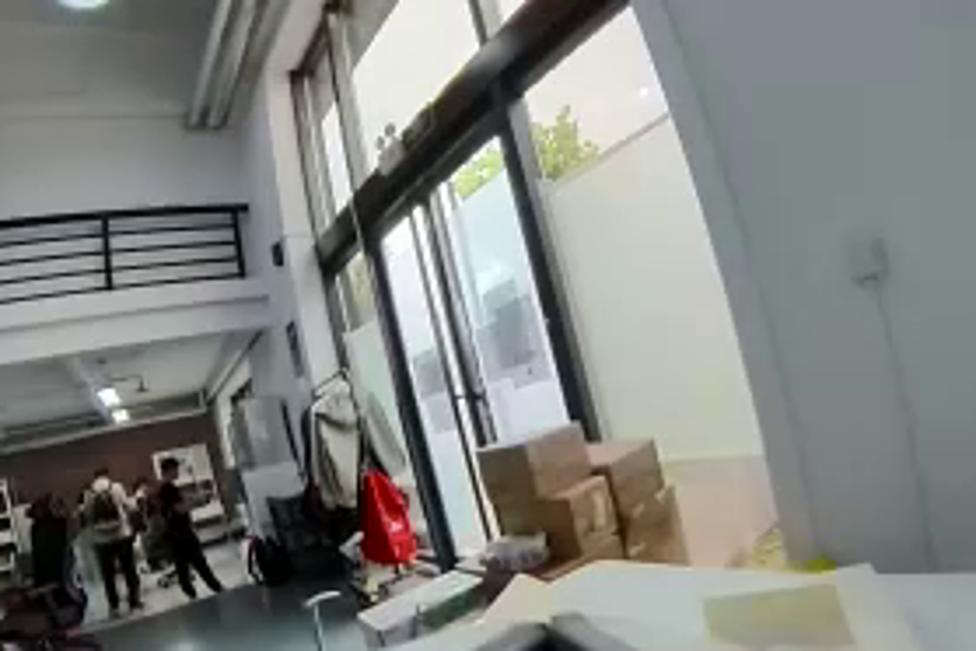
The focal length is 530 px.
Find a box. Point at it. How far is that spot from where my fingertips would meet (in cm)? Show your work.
Where the fingertips would meet: pixel (513, 604), depth ≈ 10.7 cm
Box: pixel (540, 467), depth ≈ 144.1 cm
Ahead = object depth - fingertip depth = 144.1 - 10.7 = 133.4 cm
Right of the fingertips ≈ -0.9 cm
Down from the fingertips ≈ 25.6 cm
Straight-line distance = √(ahead² + right² + down²) = √(133.4² + (-0.9)² + 25.6²) = 135.8 cm
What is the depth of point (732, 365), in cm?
173.4
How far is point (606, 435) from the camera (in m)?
2.191
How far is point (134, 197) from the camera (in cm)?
416.0
